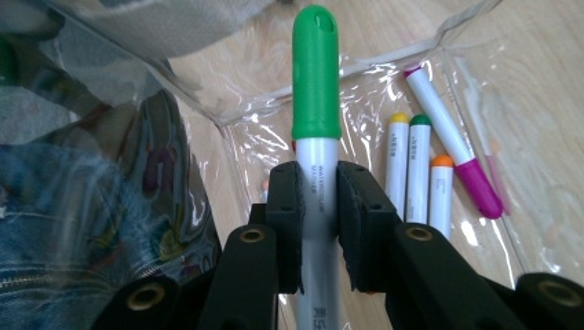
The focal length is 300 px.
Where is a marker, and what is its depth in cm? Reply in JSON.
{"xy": [467, 167], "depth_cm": 22.4}
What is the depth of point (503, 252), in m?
0.228
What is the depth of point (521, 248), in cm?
22.8
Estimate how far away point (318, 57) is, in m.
0.101
